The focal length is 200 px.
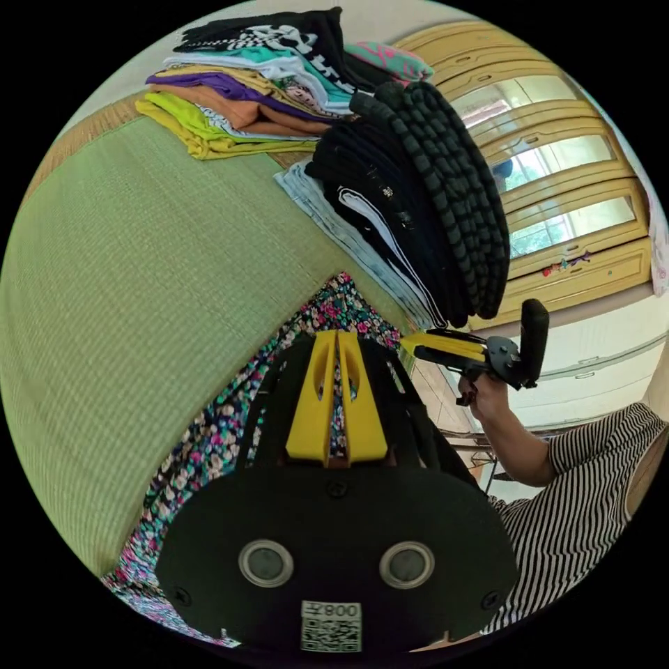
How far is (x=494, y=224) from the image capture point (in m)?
0.22

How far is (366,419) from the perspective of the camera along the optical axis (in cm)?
7.3

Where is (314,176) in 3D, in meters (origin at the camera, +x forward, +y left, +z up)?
(0.258, 0.041, 0.274)

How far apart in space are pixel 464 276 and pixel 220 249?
410 mm

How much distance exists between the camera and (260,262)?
9.93 inches

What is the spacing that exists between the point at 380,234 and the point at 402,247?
0.04m

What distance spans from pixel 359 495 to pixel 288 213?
381 mm

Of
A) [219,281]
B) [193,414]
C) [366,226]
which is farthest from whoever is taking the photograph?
[366,226]

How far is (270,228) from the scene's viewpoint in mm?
271

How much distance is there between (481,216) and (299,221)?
311 millimetres

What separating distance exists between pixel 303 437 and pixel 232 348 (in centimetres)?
18.2

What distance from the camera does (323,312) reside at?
0.941 feet

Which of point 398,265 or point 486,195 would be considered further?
point 398,265

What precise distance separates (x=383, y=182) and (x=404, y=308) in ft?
0.93

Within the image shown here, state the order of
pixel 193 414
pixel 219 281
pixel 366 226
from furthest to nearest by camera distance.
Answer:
pixel 366 226, pixel 219 281, pixel 193 414

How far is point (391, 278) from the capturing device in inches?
15.56

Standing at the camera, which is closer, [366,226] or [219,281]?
[219,281]

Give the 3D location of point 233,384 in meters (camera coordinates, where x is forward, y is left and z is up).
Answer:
(0.191, 0.114, -0.048)

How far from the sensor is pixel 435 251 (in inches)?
12.10

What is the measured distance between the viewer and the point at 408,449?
0.202ft

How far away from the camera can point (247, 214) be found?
0.25m

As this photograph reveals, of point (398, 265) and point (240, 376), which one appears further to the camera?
point (398, 265)

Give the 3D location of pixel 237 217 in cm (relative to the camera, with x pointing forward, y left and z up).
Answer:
(23.7, 15.4, 18.6)
